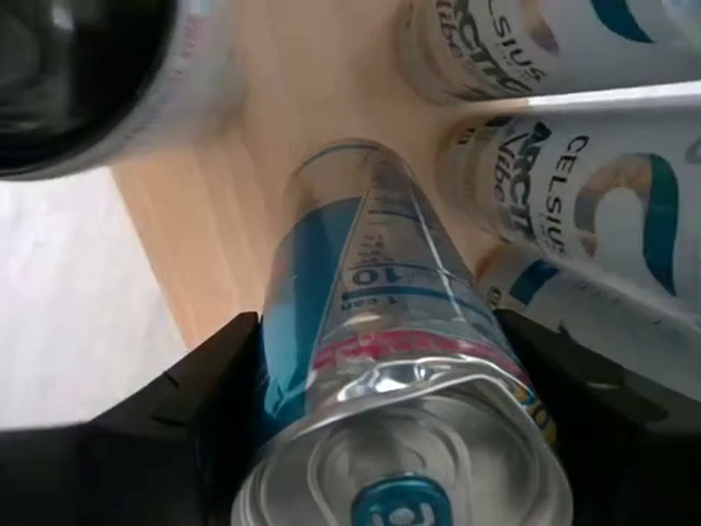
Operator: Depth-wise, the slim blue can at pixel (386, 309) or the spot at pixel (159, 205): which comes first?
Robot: The slim blue can at pixel (386, 309), it seems.
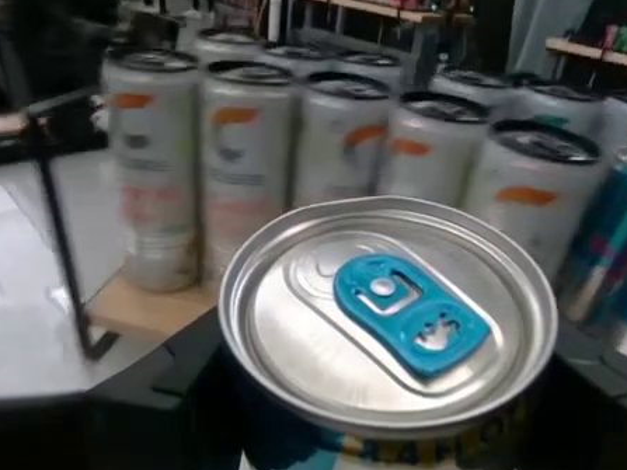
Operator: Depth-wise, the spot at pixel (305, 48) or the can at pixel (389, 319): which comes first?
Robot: The can at pixel (389, 319), it seems.
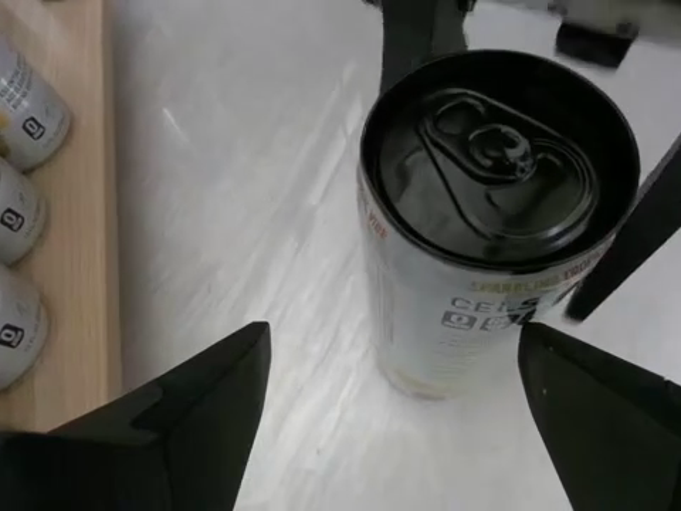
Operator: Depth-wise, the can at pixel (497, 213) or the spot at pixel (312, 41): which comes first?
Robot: The can at pixel (497, 213), it seems.
